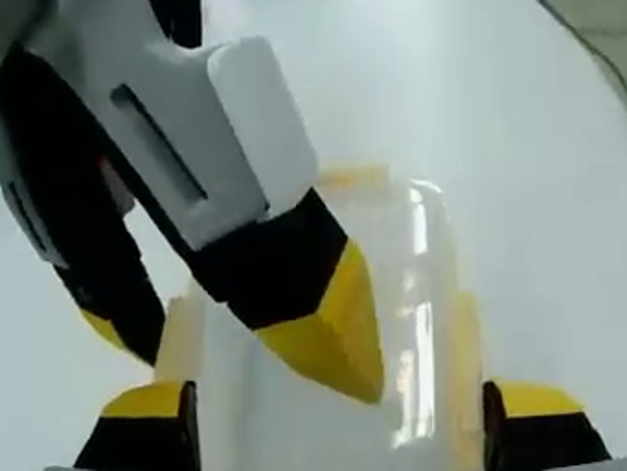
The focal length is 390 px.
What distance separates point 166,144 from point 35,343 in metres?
0.302

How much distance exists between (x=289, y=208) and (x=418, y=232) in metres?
0.168

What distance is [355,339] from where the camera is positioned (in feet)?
0.300

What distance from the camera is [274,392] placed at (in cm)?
19.6

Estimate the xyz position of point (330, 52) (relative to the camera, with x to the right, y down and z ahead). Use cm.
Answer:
(1.5, -18.1, 35.7)

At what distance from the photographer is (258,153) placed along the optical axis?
6.5cm

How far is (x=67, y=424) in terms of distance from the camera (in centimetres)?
21.1

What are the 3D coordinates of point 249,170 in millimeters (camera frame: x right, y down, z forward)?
(-11, -11, 65)

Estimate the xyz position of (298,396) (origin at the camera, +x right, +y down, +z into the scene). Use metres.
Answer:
(-0.008, 0.084, 0.192)

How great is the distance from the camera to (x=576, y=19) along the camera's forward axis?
1455mm

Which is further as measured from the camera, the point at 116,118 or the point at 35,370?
the point at 35,370

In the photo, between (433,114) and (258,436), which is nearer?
(258,436)

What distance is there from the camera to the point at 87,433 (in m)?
0.204

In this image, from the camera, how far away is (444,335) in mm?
189

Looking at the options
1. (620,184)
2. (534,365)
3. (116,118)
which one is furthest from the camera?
(620,184)

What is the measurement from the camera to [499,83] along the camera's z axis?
27.4 cm

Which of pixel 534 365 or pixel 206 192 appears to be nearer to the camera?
pixel 206 192

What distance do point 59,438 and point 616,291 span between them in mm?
367

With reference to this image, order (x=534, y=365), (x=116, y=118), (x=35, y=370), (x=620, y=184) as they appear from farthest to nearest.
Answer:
1. (x=35, y=370)
2. (x=620, y=184)
3. (x=534, y=365)
4. (x=116, y=118)

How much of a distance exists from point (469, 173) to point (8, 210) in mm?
511

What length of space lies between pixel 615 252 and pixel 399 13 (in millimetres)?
330

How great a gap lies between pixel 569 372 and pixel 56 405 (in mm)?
326

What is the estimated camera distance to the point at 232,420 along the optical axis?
0.192 metres
